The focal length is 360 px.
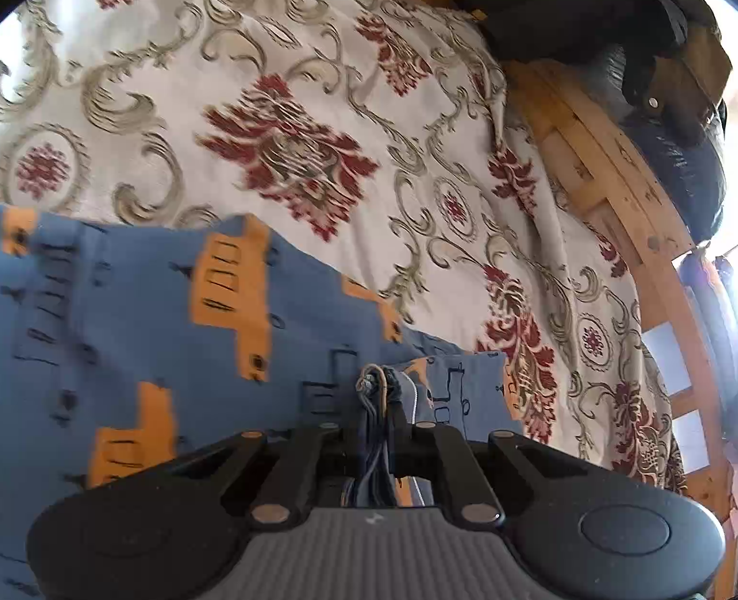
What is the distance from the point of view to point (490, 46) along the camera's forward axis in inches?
19.99

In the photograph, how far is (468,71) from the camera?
50.7 cm

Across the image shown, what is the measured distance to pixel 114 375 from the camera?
123 mm

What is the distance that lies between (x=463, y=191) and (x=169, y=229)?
1.186 feet

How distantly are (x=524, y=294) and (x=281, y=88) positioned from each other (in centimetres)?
34.8

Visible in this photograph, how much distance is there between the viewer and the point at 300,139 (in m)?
0.290

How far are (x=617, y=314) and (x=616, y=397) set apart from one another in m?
0.124

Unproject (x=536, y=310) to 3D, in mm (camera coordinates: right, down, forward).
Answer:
(213, 11, 421)

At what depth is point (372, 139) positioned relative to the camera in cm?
37.1

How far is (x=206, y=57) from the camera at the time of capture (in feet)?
0.839

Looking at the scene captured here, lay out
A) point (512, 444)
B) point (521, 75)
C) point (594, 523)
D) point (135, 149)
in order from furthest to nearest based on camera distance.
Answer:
point (521, 75), point (135, 149), point (512, 444), point (594, 523)

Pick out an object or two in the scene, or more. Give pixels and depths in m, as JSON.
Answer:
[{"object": "patterned bedspread", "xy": [324, 86], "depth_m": 0.354}]

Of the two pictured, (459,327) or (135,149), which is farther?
(459,327)

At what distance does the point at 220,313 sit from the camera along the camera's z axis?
6.78 inches

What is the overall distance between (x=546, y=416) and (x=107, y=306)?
38.7cm

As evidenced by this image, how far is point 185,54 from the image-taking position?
9.39 inches

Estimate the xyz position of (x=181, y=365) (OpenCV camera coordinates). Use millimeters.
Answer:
(-85, 28, 145)

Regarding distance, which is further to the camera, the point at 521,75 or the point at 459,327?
the point at 521,75
